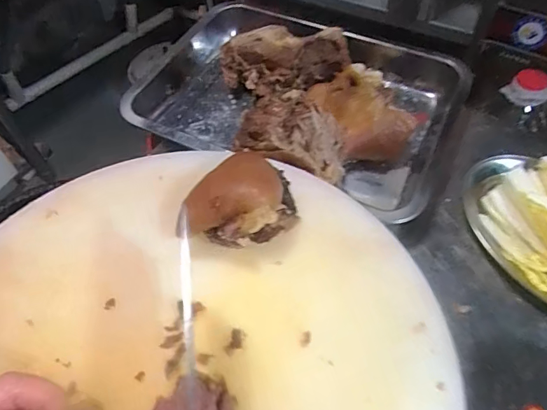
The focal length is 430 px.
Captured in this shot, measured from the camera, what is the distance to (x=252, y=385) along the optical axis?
0.282 m

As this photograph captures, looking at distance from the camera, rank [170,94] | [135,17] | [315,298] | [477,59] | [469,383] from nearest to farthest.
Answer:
[315,298], [469,383], [170,94], [477,59], [135,17]

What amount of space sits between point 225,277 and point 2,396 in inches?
6.06

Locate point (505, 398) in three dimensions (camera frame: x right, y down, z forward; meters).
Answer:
(0.183, 0.152, 0.341)

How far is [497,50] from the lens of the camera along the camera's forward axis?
1.200 metres

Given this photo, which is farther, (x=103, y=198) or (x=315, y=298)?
(x=103, y=198)

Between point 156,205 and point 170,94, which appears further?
point 170,94

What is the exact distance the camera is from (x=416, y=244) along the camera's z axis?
0.425 m

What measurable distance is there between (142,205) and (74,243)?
0.061 meters

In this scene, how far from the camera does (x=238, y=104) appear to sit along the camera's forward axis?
0.554 m

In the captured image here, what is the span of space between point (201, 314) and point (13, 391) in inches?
4.76

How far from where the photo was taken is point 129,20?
7.249 ft

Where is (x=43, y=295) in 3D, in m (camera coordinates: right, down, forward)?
(-0.172, 0.067, 0.323)

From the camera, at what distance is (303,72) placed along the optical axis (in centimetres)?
53.5

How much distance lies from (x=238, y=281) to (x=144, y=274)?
7.3cm

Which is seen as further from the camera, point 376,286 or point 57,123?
point 57,123

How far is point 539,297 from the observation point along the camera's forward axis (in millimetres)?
390

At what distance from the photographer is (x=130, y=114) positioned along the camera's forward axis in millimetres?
489

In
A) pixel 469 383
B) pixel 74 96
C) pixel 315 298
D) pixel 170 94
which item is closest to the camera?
pixel 315 298

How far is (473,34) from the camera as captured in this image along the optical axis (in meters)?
1.223

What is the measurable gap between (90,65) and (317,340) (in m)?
2.029

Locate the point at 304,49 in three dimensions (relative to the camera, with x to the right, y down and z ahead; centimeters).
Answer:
(3.9, -19.1, 53.3)

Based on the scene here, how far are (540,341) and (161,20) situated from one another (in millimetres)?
2173
